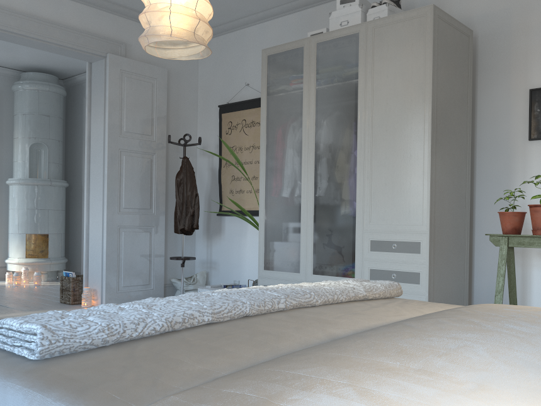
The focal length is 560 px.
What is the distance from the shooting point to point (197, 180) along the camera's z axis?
6.02 metres

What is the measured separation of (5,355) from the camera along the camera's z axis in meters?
1.16

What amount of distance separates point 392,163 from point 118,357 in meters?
2.79

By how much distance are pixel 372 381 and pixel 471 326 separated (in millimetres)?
387

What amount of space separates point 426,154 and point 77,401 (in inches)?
115

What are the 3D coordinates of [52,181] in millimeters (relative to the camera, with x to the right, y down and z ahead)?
(-2843, -282, 7305)

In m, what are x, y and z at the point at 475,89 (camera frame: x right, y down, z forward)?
(1.47, -0.81, 4.03)

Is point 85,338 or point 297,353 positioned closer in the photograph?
point 297,353

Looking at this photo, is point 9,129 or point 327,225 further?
point 9,129

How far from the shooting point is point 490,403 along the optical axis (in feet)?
2.40

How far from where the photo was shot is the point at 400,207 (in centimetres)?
356

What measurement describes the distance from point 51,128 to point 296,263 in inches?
146

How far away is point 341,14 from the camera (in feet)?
13.4

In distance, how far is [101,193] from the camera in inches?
205

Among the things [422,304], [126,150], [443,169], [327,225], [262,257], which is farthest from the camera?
[327,225]

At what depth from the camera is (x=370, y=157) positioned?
147 inches

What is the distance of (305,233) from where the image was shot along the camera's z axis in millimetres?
4060

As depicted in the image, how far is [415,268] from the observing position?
3469 mm

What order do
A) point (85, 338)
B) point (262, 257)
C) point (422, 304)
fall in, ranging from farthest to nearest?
point (262, 257) → point (422, 304) → point (85, 338)

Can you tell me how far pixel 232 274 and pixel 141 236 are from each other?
0.98 meters

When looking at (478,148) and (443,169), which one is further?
(478,148)

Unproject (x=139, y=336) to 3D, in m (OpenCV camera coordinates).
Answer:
(-0.29, 0.30, 1.23)

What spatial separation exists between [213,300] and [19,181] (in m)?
6.45
